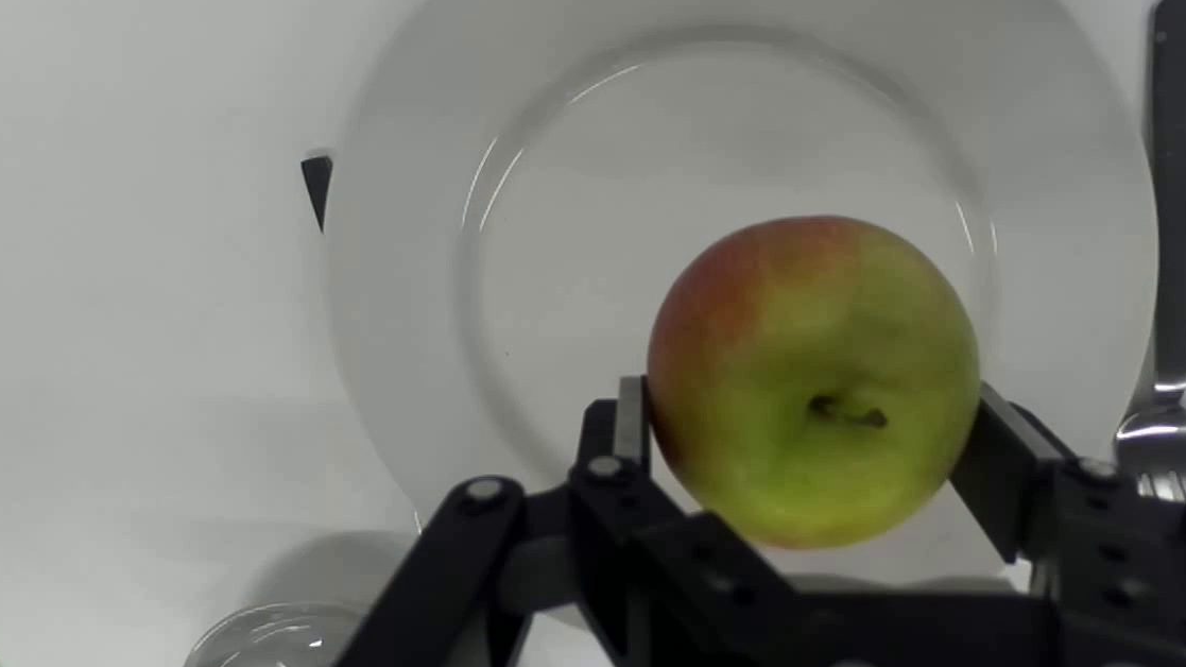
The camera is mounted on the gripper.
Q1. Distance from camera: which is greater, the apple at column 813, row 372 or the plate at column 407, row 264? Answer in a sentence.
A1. Of the two, the apple at column 813, row 372 and the plate at column 407, row 264, the farther is the plate.

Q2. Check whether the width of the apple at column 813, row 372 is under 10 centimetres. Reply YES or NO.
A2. YES

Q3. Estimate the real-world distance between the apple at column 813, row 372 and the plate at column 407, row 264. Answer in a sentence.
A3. Taking depth into account, the apple at column 813, row 372 and the plate at column 407, row 264 are 16.2 centimetres apart.

